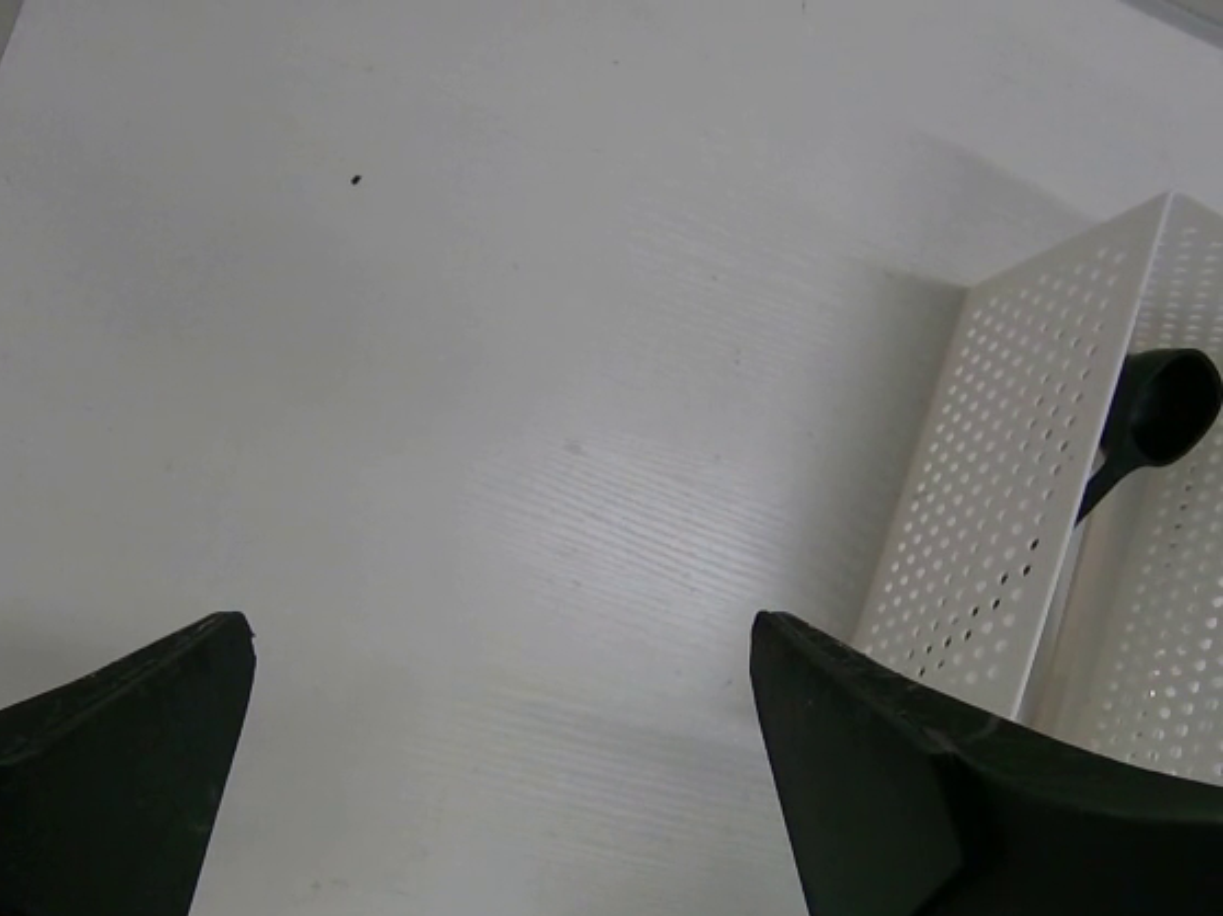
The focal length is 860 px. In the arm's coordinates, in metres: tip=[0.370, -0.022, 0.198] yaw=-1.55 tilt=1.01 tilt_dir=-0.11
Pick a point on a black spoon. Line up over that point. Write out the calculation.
Black spoon: pixel (1167, 399)
Going straight down, the gripper lands at: (415, 632)
Gap right in the image ≈ 0.301 m
Gap up in the image ≈ 0.092 m
Image right, in the arm's axes = (cos(yaw), sin(yaw)) = (cos(-1.55), sin(-1.55)) = (0.021, -1.000)
Image up, in the arm's axes = (-sin(yaw), cos(yaw)) = (1.000, 0.021)
Move = gap right × image right + gap up × image up = 0.301 × (0.021, -1.000) + 0.092 × (1.000, 0.021) = (0.098, -0.299) m
Goal = tip + move = (0.370, -0.022) + (0.098, -0.299) = (0.468, -0.321) m
Distance to move = √(0.098² + (-0.299)²) = 0.315 m
Lined up before moving (within 0.02 m)? 0.315 ≥ 0.02, so no
